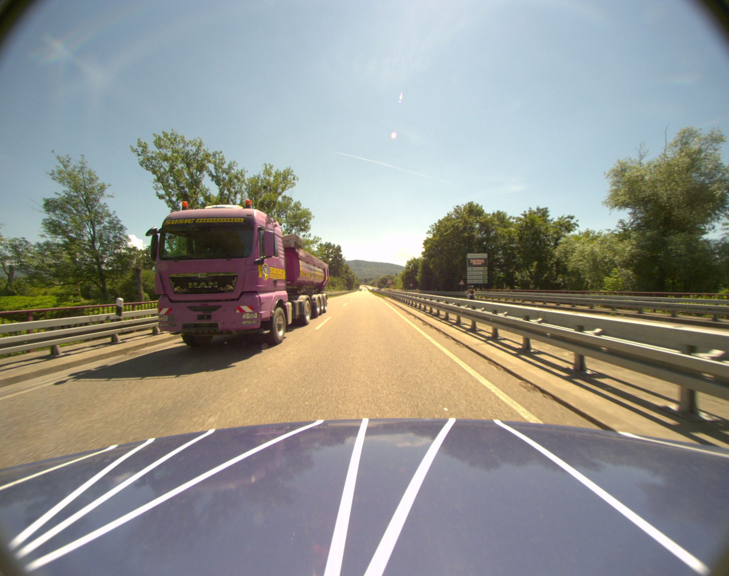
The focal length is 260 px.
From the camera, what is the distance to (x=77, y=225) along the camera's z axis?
37.2 meters

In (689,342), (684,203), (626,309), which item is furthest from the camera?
(684,203)

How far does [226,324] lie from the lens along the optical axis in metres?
5.87

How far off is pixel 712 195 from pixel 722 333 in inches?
788

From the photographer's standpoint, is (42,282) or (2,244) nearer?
(2,244)

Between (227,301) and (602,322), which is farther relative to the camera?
(602,322)

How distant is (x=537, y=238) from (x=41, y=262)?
68663mm

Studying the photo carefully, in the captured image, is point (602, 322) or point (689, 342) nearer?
point (689, 342)

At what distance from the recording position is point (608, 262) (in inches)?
870

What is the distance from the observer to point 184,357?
6.61 m

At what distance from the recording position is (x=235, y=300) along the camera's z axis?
5.86 m

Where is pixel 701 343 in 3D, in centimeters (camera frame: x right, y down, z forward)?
(1002, 156, 765)

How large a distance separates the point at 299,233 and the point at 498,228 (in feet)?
169

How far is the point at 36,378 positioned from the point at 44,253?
159ft

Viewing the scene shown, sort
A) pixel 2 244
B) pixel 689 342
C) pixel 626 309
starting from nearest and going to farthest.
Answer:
1. pixel 689 342
2. pixel 2 244
3. pixel 626 309

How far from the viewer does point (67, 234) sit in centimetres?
3687

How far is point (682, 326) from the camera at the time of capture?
10.4m

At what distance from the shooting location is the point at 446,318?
35.0 ft

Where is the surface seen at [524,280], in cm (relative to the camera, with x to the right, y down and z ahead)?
(1922, -124, 3102)

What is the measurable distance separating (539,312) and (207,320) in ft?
59.7

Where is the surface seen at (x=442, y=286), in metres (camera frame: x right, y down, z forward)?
(14.38, -0.90, 47.96)

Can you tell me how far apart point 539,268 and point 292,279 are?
3115 centimetres

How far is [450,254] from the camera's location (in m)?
45.7
